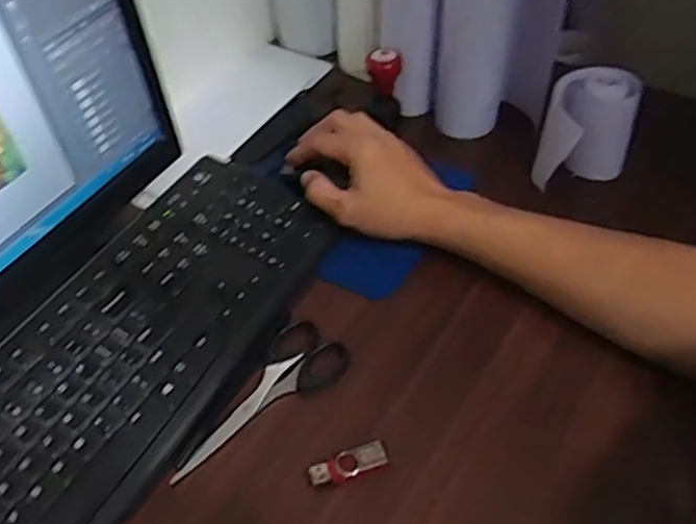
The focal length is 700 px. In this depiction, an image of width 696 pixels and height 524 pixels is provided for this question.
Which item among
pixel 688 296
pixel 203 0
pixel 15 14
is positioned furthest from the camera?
pixel 203 0

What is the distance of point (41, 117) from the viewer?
1.461 ft

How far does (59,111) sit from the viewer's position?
458mm

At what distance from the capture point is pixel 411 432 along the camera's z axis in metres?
0.475

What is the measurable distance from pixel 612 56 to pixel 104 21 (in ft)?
2.247

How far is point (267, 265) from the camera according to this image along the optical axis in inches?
22.08

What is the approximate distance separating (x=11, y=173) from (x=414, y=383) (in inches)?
11.92

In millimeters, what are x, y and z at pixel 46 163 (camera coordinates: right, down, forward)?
(-199, -65, 460)

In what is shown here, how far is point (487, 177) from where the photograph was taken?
72.6 cm

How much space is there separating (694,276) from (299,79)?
507 millimetres

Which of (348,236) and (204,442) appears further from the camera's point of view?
(348,236)

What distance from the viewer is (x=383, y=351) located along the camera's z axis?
52.0 cm

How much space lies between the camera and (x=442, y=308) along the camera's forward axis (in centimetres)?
53.5

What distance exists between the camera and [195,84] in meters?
0.869

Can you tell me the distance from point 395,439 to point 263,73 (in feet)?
1.716

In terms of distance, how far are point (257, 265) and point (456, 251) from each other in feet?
0.520

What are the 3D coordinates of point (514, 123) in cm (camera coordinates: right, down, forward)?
(16.8, -14.0, 72.3)

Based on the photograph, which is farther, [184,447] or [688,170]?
[688,170]

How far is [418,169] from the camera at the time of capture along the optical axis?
0.588 meters

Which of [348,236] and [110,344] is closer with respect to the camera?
[110,344]

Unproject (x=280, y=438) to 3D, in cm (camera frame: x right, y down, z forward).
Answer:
(-4.6, 12.1, 47.5)

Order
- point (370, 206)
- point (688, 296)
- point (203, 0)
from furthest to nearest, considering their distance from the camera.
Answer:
point (203, 0)
point (370, 206)
point (688, 296)

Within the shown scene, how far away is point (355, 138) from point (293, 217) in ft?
0.274
